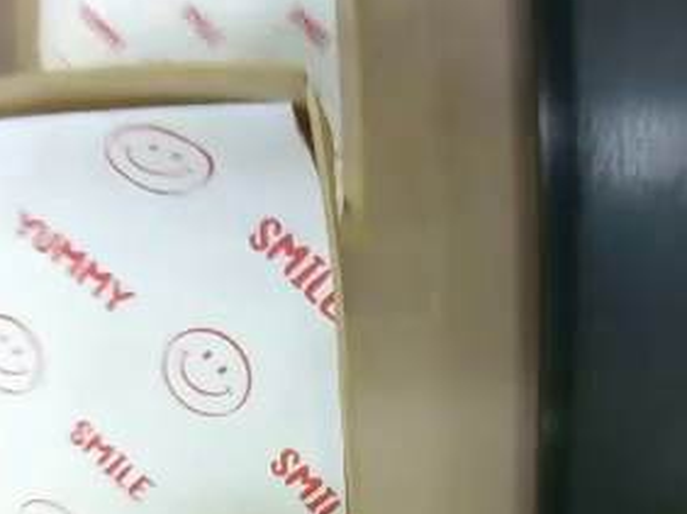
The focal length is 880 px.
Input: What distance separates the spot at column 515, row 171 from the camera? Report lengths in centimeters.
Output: 35.9 centimeters
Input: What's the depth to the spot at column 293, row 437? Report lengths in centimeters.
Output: 14.8 centimeters
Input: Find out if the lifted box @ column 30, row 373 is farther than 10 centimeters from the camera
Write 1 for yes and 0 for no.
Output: 1
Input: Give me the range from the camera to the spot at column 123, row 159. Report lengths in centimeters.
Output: 14.0 centimeters
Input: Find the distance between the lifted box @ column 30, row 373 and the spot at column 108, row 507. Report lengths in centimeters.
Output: 3.0 centimeters
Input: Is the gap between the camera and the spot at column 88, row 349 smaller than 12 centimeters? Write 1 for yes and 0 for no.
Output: 0
